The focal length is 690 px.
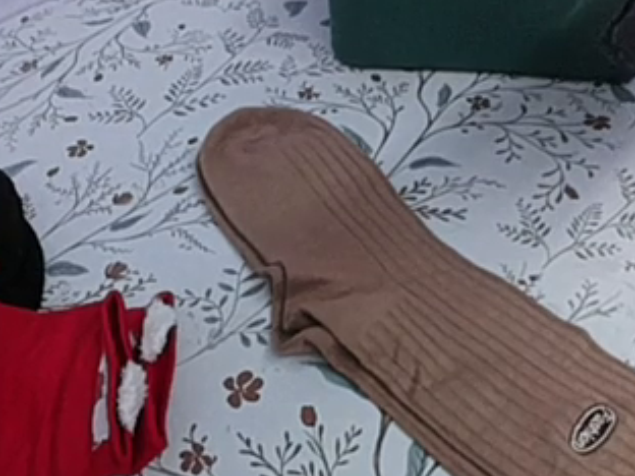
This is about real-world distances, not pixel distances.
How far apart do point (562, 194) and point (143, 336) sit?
0.746ft

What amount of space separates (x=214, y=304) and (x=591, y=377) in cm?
16.4

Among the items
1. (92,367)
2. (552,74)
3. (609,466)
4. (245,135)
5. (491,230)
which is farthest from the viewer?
(552,74)

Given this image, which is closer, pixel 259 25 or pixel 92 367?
pixel 92 367

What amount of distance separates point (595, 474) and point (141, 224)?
0.788ft

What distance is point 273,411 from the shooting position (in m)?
0.26

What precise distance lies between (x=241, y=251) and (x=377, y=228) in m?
0.07

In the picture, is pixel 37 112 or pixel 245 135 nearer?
pixel 245 135

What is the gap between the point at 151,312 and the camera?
266 millimetres

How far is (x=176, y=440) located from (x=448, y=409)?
0.10m

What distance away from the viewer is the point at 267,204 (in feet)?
1.10

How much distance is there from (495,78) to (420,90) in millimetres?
55

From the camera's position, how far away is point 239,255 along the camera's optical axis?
32.5 centimetres

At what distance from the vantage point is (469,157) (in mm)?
377

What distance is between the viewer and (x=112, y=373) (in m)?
0.24

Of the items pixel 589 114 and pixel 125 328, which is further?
pixel 589 114

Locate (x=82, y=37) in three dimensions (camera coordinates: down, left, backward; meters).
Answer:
(-0.156, 0.181, -0.502)

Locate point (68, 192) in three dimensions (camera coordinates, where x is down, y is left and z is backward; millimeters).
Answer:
(-27, 137, -365)

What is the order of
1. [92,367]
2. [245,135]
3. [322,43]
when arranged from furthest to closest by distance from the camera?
1. [322,43]
2. [245,135]
3. [92,367]

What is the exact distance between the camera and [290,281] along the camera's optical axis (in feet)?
0.95

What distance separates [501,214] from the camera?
34.2 centimetres

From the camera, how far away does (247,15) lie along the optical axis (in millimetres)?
515

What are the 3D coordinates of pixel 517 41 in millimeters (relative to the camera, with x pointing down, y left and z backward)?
(-128, -127, -422)
